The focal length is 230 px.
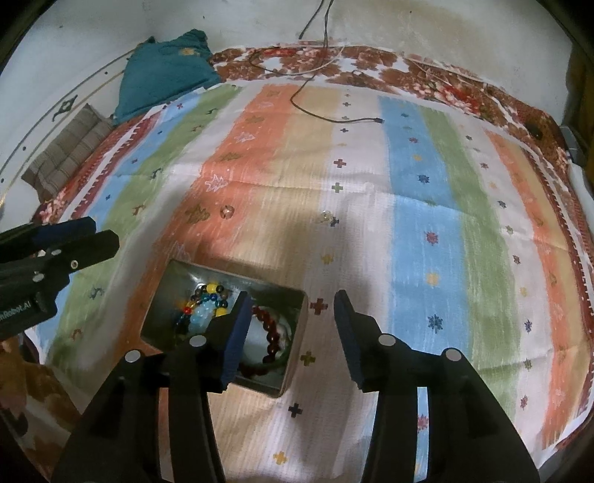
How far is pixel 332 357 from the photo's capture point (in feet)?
0.678

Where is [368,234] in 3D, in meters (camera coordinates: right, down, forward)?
(0.091, -0.011, 0.278)

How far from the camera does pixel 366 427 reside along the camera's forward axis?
16.1 centimetres

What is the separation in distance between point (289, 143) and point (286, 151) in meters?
0.024

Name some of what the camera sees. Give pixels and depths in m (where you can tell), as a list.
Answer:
- green bangle (286,352)
- dark red bracelet (268,334)
- striped cloth (426,237): 0.270 m

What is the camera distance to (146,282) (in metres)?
0.249

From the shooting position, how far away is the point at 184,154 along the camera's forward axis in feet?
1.258

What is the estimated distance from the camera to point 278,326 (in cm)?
22.4

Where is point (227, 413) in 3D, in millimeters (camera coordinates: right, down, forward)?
(-70, 171, 175)

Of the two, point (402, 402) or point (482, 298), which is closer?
point (402, 402)

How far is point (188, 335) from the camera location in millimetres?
222

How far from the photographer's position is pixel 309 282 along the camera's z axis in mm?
254

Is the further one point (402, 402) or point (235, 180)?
point (235, 180)

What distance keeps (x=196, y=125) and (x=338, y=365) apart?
1.778 feet

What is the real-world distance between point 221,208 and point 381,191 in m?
0.231

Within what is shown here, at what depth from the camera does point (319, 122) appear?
16.42 inches

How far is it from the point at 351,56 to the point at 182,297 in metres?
0.884
